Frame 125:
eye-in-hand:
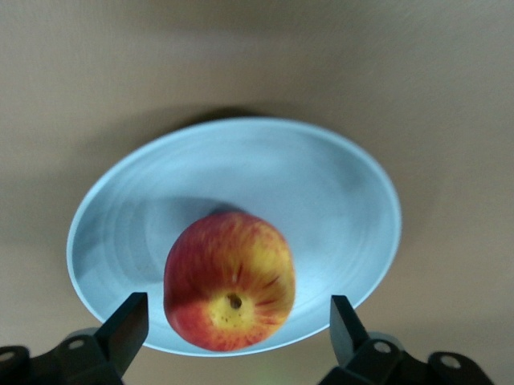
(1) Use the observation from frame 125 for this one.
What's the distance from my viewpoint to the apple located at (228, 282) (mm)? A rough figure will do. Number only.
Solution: 143
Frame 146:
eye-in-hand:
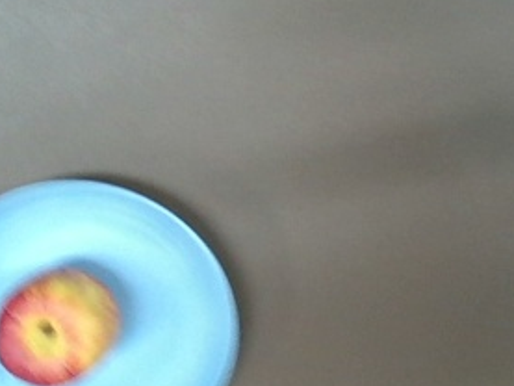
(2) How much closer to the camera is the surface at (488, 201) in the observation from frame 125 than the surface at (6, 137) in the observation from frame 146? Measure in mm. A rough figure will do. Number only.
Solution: 243
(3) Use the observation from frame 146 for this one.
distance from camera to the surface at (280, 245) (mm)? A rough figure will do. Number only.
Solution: 494
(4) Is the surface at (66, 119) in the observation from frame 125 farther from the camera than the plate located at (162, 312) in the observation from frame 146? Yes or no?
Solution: no
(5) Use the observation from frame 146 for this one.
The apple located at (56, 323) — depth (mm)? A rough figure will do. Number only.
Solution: 436
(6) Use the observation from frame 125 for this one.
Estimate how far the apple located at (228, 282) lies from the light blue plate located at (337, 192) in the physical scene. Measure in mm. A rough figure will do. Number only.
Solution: 88
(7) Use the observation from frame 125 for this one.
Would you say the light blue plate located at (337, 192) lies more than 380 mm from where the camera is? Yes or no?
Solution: no
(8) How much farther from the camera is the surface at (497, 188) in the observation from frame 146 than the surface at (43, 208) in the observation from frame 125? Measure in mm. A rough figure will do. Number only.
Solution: 311
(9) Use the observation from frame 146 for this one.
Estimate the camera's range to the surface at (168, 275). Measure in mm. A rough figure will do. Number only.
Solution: 488
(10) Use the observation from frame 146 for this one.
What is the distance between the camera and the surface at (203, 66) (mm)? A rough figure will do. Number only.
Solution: 464
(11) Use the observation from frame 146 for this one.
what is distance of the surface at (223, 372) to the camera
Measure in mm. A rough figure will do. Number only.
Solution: 487
